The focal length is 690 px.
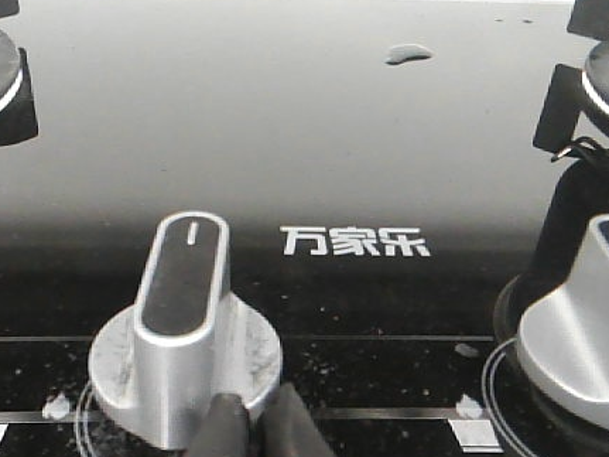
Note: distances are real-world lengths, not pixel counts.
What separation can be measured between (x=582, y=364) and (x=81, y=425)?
115mm

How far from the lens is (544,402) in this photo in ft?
0.55

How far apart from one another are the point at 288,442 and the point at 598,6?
1.163 feet

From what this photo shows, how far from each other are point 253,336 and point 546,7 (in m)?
0.40

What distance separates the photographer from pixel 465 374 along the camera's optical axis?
0.19 meters

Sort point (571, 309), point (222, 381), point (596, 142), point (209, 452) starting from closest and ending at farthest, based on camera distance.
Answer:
1. point (209, 452)
2. point (222, 381)
3. point (571, 309)
4. point (596, 142)

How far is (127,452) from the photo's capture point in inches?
6.10

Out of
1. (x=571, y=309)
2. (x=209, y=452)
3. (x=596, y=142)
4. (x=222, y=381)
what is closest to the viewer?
(x=209, y=452)

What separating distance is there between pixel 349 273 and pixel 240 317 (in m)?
0.06

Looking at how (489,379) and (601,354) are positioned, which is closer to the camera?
(601,354)

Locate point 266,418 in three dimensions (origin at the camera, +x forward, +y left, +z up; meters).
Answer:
(0.100, 0.006, -0.027)

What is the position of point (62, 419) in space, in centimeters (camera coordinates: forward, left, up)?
(16.2, 5.7, -4.5)

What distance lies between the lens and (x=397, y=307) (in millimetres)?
206

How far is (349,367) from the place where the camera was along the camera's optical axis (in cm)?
18.4

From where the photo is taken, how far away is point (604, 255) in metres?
0.16

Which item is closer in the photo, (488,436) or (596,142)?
(488,436)

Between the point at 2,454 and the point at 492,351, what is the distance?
0.13 metres

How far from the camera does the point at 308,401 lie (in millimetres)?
173

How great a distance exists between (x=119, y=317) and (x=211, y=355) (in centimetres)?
3.6

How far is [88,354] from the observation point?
18.0 cm

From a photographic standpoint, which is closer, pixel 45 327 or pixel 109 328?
pixel 109 328

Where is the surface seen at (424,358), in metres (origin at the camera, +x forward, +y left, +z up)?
(0.189, -0.032, -0.035)

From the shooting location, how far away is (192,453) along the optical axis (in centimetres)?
8.8
